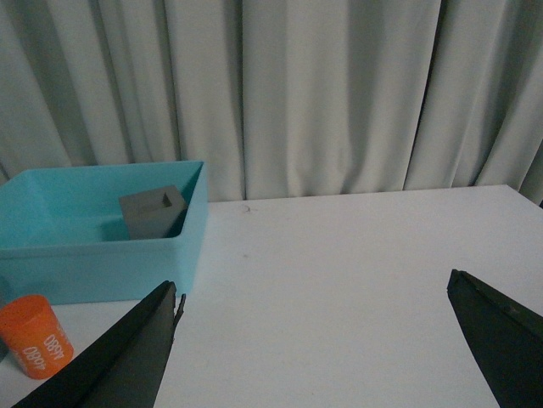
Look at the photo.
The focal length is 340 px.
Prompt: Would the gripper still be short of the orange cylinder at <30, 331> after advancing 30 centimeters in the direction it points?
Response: Nope

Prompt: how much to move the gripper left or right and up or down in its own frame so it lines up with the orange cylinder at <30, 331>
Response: Left by 245 millimeters / down by 199 millimeters

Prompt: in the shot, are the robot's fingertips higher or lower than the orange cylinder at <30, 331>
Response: Higher

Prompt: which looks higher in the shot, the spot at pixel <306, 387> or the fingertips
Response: The fingertips

